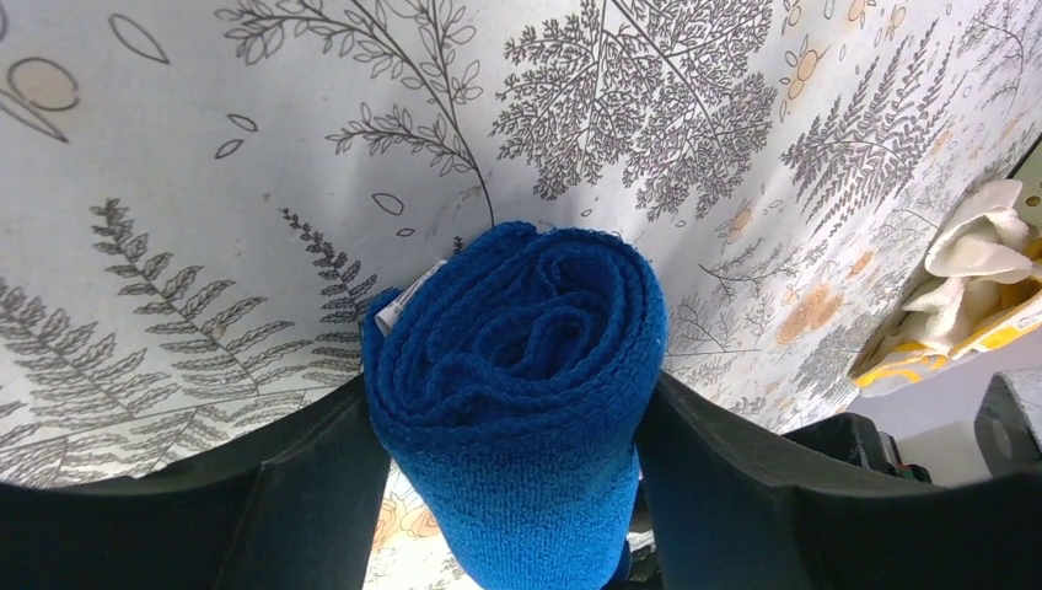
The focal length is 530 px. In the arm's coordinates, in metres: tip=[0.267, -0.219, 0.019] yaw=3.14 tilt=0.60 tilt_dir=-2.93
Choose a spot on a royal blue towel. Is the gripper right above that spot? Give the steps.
Royal blue towel: at (511, 368)
Where the gripper would land: (513, 369)
Offset right in the image: about -0.013 m
Offset up in the image: about 0.028 m
Image right, in the arm's axes = (cos(yaw), sin(yaw)) = (cos(3.14), sin(3.14)) = (-1.000, 0.002)
Image up, in the arm's axes = (-sin(yaw), cos(yaw)) = (-0.002, -1.000)
Move = offset right * image right + offset up * image up = -0.013 * (-1.000, 0.002) + 0.028 * (-0.002, -1.000) = (0.013, -0.028) m
Target = tip + move = (0.267, -0.219) + (0.013, -0.028) = (0.280, -0.247) m
Length of the move = sqrt(0.013^2 + (-0.028)^2) = 0.031 m
Lined up (within 0.02 m)? 0.031 >= 0.02, so no
